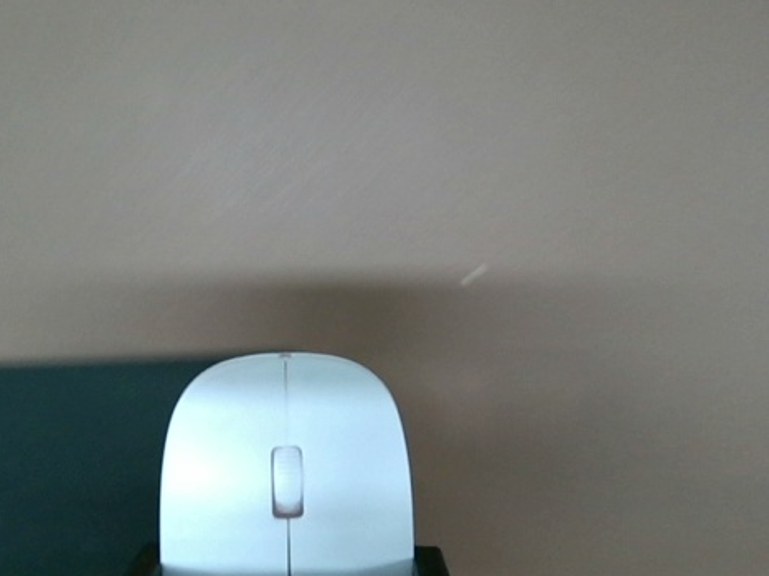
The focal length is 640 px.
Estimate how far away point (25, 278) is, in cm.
22.1
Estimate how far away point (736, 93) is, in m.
0.215
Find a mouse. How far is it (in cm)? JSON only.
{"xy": [286, 492], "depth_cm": 13.9}
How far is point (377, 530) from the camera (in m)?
0.140
